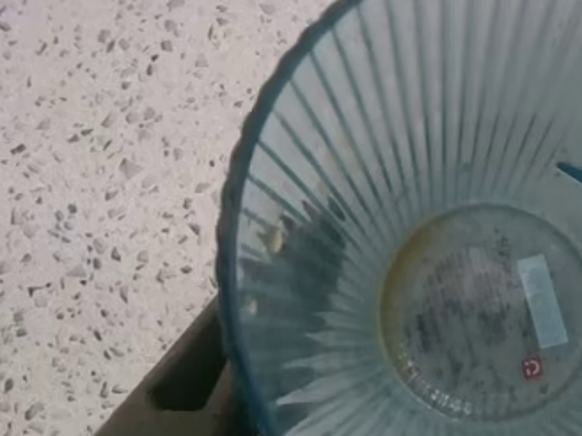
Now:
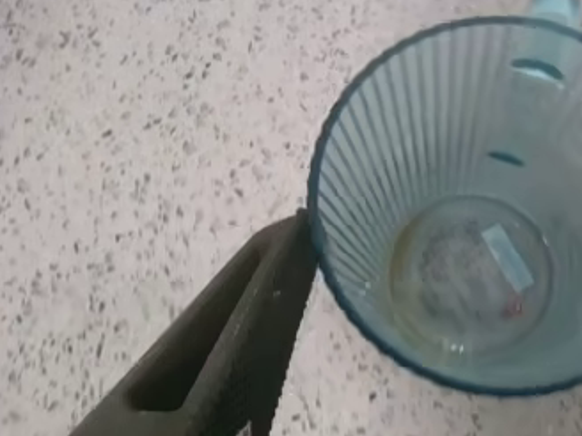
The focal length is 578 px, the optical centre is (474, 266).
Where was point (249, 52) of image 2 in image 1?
[210, 39]
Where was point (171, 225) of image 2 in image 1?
[104, 274]
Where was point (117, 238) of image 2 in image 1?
[31, 291]
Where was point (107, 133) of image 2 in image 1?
[18, 149]
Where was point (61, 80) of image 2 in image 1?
out of view
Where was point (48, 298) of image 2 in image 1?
out of view
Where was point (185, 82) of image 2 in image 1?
[124, 79]
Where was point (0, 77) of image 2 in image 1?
out of view
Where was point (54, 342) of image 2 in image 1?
out of view
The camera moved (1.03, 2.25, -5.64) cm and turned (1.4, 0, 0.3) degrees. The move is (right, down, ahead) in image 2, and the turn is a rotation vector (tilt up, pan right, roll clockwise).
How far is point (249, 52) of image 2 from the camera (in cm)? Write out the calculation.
In image 1: (210, 39)
Lens distortion: small
Without the rotation = (210, 39) rotated by (-1.4, 0, -0.3) degrees = (211, 57)
Disparity in x = 211 − 249 = -38 px
Pixels from centre = 211 − 474 = -263 px
Depth = (focal length × move right − pixels from centre × move ahead) ÷ disparity = (578 × 1.03 − (-263) × (-5.64)) ÷ (-38) = (595.34 − 1483.32) ÷ (-38) = -887.98 ÷ (-38) = 23.4 cm
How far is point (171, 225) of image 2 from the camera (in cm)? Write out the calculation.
In image 1: (104, 274)
Lens distortion: small
Without the rotation = (104, 274) rotated by (-1.4, 0, -0.3) degrees = (104, 290)
Disparity in x = 104 − 171 = -67 px
Pixels from centre = 104 − 474 = -370 px
Depth = (focal length × move right − pixels from centre × move ahead) ÷ disparity = (578 × 1.03 − (-370) × (-5.64)) ÷ (-67) = (595.34 − 2086.8) ÷ (-67) = -1491.46 ÷ (-67) = 22.3 cm
